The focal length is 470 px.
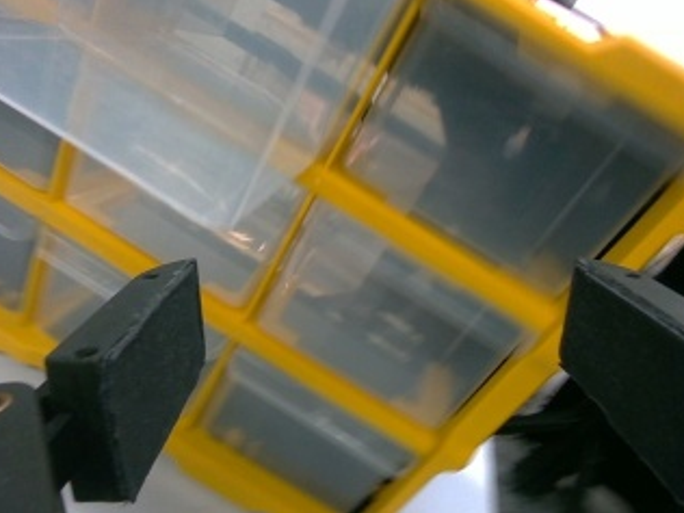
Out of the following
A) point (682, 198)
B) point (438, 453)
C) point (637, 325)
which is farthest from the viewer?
point (438, 453)

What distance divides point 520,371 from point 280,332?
0.12 meters

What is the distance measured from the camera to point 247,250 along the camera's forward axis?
0.24 m

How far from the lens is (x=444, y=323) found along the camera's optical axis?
0.740 ft

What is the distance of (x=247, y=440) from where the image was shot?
0.945 feet

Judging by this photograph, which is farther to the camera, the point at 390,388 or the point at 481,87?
the point at 390,388

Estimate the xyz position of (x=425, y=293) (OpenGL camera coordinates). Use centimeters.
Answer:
(3.9, -1.7, -21.8)

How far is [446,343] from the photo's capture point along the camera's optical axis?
9.02 inches

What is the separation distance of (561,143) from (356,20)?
3.64 inches

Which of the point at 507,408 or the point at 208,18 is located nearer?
the point at 208,18

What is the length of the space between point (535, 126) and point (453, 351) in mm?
110

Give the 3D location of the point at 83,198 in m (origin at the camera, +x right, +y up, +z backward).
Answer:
(-0.137, 0.031, -0.248)

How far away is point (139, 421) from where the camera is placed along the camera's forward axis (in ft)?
0.24

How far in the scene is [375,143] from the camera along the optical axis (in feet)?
0.66

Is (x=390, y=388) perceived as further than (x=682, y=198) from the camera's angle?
Yes

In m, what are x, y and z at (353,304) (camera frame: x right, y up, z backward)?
(0.006, -0.024, -0.234)

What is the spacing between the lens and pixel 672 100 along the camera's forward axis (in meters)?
0.16

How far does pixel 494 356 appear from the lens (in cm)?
22.5

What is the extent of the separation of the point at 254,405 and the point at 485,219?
17.0 cm

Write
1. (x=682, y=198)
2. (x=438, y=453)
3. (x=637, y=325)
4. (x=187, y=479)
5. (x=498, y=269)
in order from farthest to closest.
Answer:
(x=187, y=479)
(x=438, y=453)
(x=498, y=269)
(x=682, y=198)
(x=637, y=325)

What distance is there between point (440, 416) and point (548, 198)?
0.406 ft

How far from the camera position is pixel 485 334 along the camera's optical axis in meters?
0.22

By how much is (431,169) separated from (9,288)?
0.868 feet
